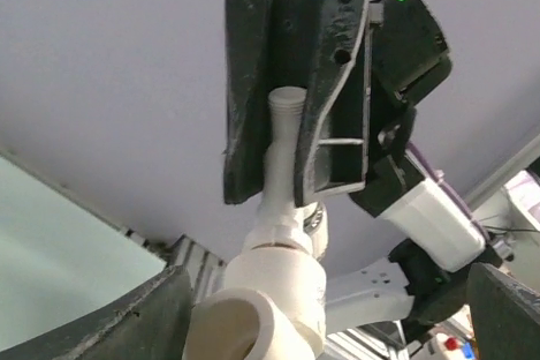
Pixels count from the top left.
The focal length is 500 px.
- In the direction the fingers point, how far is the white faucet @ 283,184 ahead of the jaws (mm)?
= 56
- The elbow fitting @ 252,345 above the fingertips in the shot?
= no
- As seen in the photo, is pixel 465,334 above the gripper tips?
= no
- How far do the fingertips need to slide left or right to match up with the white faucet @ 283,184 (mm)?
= 20 to the left
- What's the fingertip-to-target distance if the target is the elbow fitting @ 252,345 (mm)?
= 31
